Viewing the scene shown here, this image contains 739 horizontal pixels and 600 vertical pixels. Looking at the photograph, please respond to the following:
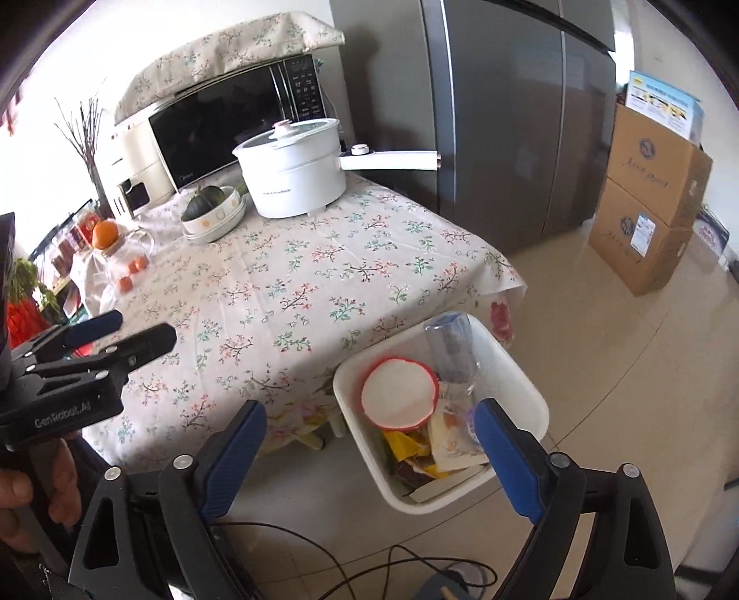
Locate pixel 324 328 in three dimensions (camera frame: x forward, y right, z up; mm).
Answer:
(351, -59, -5)

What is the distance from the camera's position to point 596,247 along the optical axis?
824 mm

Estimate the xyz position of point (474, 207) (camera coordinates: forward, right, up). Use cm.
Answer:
(62.9, 25.5, 28.9)

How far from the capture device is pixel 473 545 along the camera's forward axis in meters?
0.390

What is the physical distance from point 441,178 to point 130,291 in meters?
0.813

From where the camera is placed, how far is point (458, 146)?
1.613 ft

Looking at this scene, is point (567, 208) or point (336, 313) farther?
point (567, 208)

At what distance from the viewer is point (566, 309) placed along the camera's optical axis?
696 millimetres

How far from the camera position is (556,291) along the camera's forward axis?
0.738 meters

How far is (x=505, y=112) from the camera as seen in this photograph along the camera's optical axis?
461 mm

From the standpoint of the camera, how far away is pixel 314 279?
1.373ft

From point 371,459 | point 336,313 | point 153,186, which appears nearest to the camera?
point 371,459

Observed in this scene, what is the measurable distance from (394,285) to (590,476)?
1.119 feet

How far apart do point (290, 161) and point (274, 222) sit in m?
0.154

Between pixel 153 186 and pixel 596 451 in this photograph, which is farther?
pixel 153 186

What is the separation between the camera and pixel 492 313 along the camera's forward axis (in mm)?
455

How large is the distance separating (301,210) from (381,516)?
63.0 centimetres

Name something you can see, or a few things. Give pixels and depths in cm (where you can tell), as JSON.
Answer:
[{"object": "red-rimmed paper bowl", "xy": [399, 393], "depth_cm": 40.1}, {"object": "white plastic bin", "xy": [505, 378], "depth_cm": 35.6}, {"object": "clear plastic bottle", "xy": [450, 351]}]
